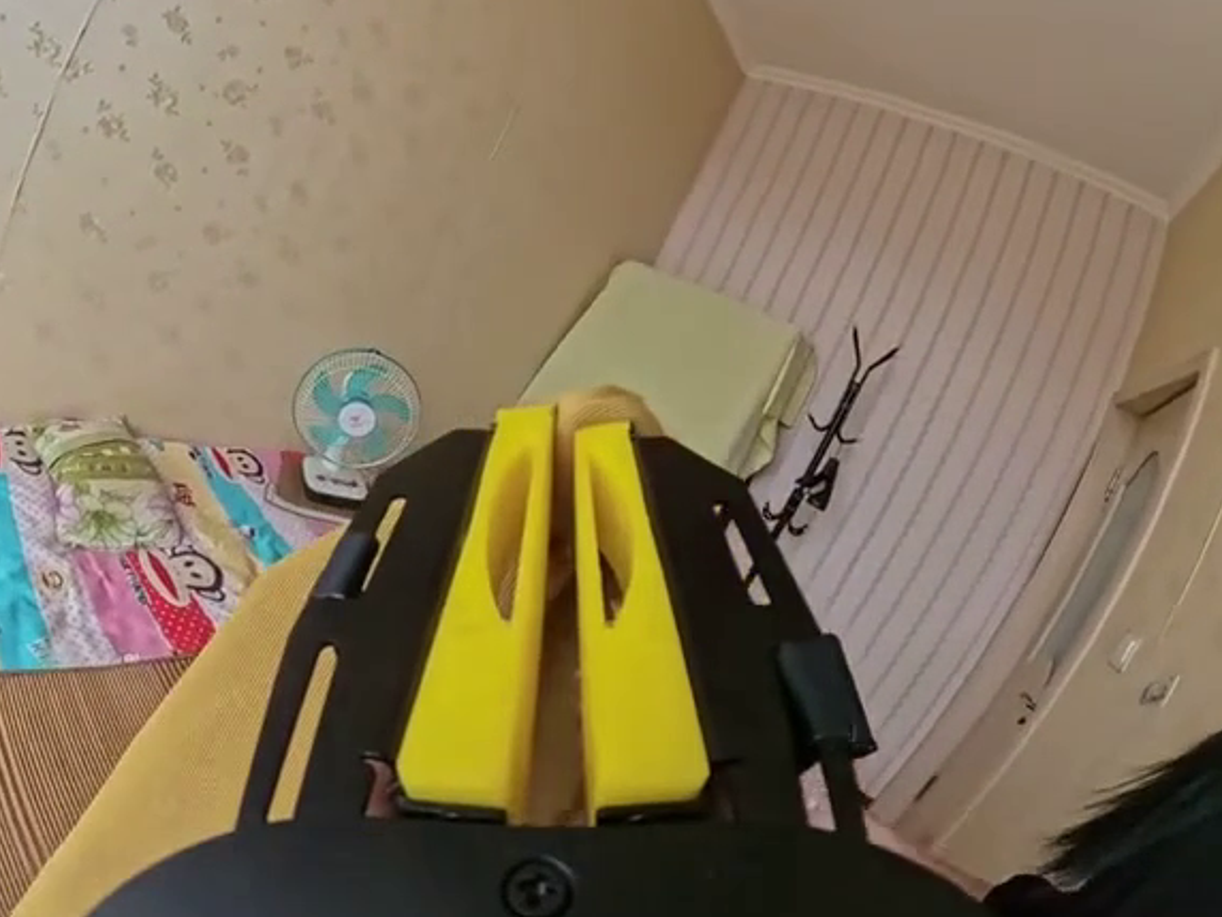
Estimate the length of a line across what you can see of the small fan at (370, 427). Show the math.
Actual size ≈ 34.5 cm
Opposite edges: (295, 427), (415, 427)
Apparent size = 415 - 295 = 120 px
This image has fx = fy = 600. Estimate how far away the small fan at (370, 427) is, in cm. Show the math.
Depth = focal length × actual size / apparent size = 600 × 34.5 / 120 = 172.5 cm
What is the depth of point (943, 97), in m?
2.114
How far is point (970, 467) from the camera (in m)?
2.147
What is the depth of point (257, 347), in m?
1.579
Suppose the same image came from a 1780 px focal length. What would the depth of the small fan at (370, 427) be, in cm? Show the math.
Depth = focal length × actual size / apparent size = 1780 × 34.5 / 120 = 511.8 cm
